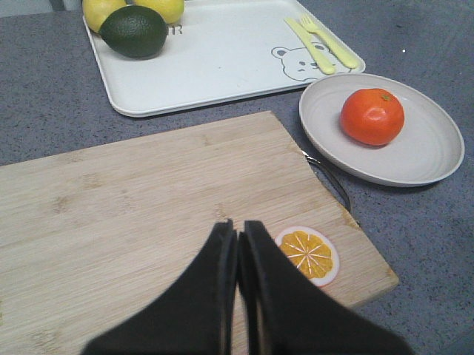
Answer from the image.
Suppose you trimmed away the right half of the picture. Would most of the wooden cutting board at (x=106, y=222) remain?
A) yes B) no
A
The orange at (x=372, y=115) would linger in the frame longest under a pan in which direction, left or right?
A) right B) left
A
